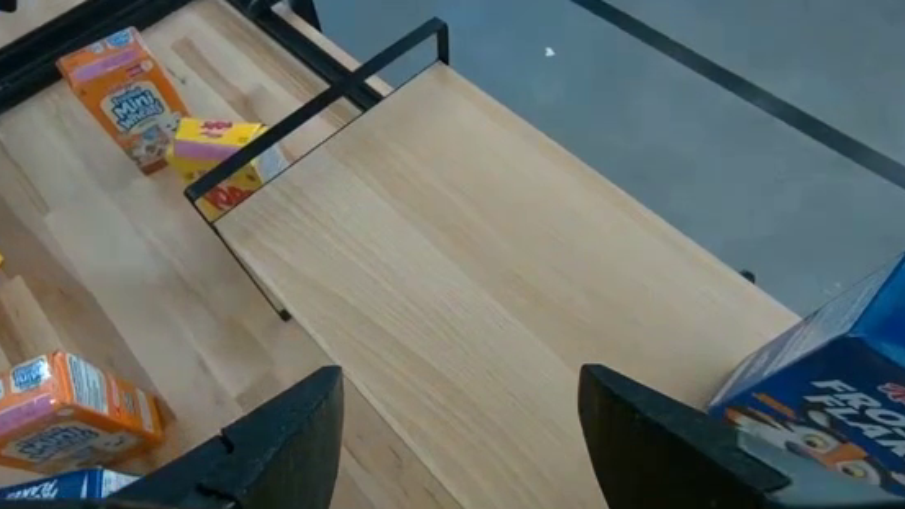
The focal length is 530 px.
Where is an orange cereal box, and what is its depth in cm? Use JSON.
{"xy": [121, 87], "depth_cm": 46.3}
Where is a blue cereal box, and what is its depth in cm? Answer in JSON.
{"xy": [827, 391], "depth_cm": 17.4}
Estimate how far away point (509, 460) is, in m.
0.260
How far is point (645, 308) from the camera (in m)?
0.289
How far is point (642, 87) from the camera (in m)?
1.696
